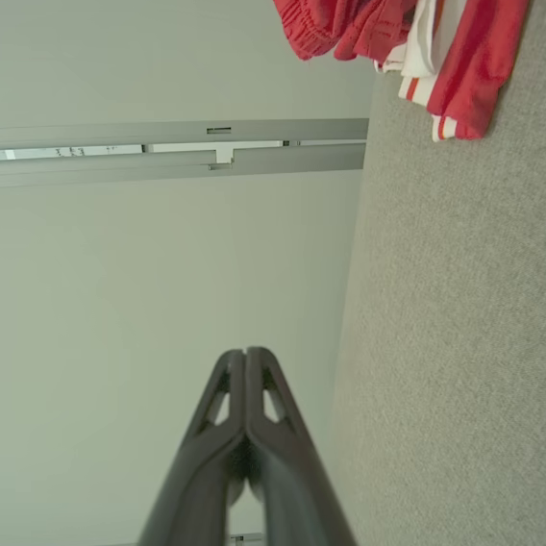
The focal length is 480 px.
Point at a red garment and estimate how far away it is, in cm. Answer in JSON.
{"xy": [343, 14], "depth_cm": 21.6}
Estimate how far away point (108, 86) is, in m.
0.639
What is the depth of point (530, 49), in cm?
18.7
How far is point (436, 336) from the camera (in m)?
0.277
